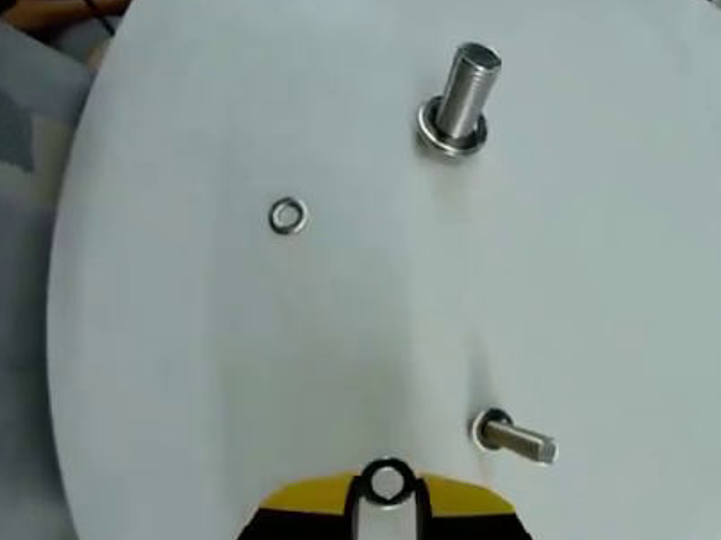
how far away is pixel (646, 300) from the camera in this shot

Approximately 17.2 centimetres.

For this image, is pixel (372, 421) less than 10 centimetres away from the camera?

No.

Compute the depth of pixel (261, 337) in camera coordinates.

Approximately 16.6 centimetres.

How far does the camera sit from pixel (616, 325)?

Approximately 16.9 centimetres.

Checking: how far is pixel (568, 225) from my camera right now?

Approximately 18.3 centimetres.

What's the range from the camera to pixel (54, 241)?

Approximately 18.2 centimetres.

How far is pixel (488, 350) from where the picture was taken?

Approximately 16.5 centimetres.

